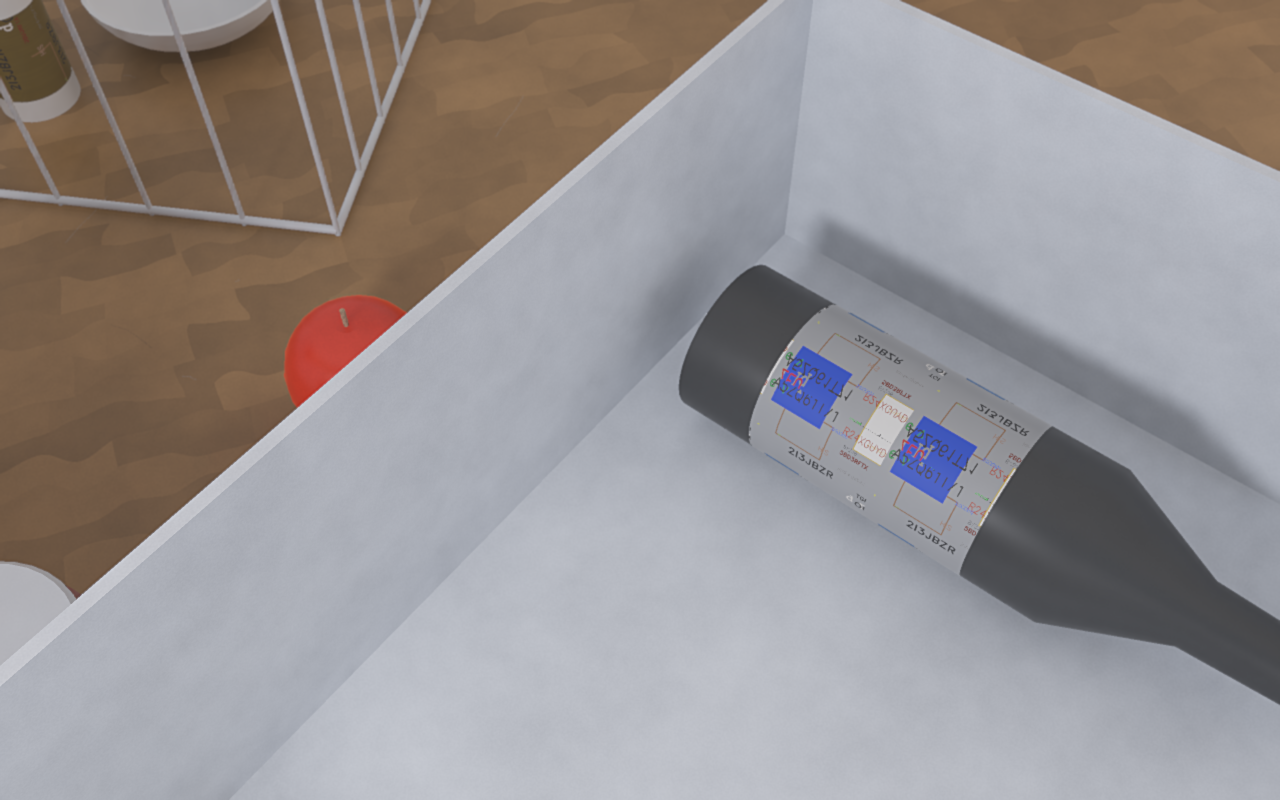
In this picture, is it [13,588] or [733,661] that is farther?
[733,661]

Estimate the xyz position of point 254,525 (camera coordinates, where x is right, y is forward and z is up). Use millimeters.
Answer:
(-131, 446, -43)

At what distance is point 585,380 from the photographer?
1.979 ft

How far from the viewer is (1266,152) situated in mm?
754

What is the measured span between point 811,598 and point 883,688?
0.167 feet

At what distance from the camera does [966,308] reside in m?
0.66

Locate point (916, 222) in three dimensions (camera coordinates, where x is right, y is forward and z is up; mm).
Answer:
(136, 643, 87)

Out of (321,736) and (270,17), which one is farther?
(270,17)

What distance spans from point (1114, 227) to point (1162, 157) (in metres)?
0.05

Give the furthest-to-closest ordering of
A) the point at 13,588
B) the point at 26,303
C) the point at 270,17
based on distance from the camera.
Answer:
the point at 270,17 → the point at 26,303 → the point at 13,588

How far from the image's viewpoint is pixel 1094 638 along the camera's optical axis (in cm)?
57.2

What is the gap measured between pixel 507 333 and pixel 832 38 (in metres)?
0.21

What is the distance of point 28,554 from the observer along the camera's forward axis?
60.3 centimetres

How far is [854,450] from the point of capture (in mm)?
560

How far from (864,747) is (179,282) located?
0.43 meters

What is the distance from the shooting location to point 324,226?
716 millimetres

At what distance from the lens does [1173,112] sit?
77.5 centimetres

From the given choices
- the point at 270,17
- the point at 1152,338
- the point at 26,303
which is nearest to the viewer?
the point at 1152,338

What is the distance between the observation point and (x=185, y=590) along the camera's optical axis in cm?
43.3

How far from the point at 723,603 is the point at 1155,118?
270 millimetres

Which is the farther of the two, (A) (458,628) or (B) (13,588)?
(A) (458,628)

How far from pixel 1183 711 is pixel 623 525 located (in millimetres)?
253

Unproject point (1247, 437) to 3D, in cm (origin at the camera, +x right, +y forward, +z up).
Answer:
(27.7, 59.8, -1.7)
